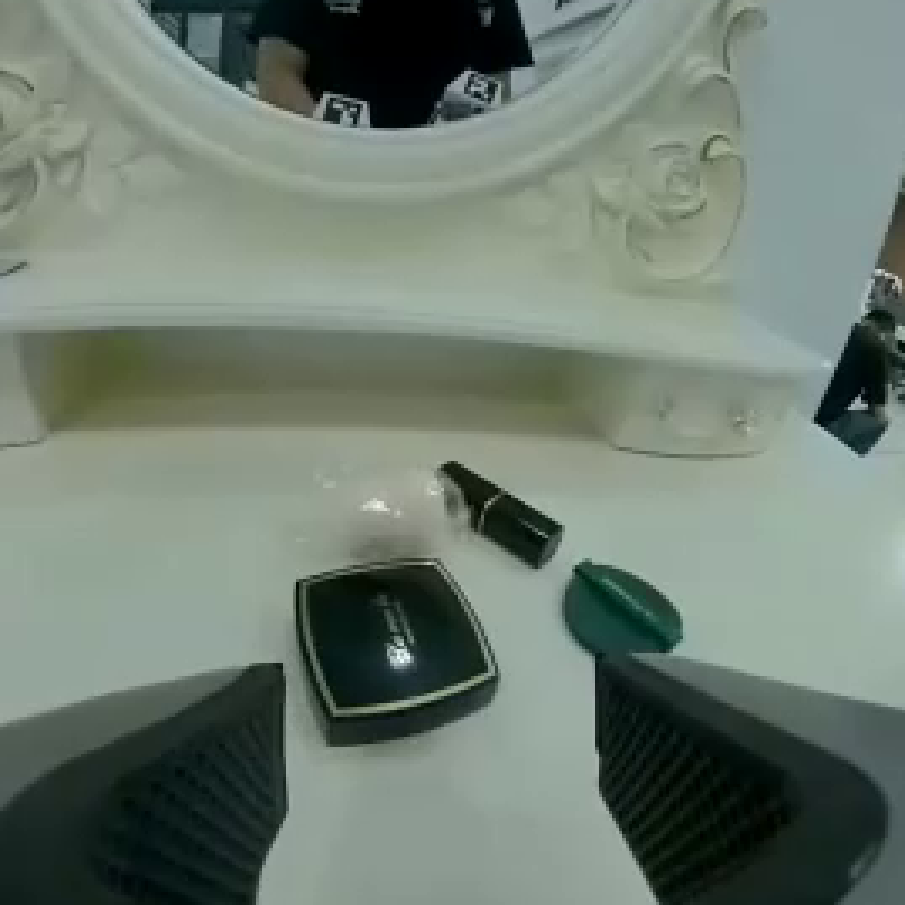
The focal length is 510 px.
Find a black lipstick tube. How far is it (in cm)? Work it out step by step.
Pixel: (506, 516)
Endpoints: (441, 478), (554, 551)
Size in pixels = √((554 − 441)² + (551 − 478)²) = 135 px
True size ≈ 6.9 cm
Distance = focal length × true size ÷ size in pixels = 510 × 6.9 ÷ 135 = 26.1 cm
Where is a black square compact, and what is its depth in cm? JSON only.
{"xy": [388, 650], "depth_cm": 16.9}
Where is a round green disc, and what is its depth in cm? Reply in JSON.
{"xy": [627, 610], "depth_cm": 21.0}
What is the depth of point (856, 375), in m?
2.031
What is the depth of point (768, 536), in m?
0.289
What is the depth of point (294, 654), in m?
0.183
